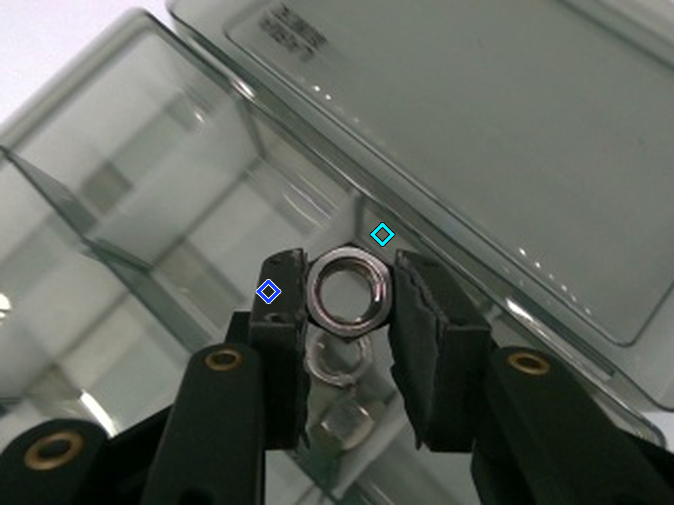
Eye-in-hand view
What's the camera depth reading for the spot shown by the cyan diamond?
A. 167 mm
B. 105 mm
A
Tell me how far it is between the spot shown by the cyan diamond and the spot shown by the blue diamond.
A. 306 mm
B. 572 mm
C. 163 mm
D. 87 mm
D
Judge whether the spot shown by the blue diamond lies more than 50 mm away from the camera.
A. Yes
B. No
A
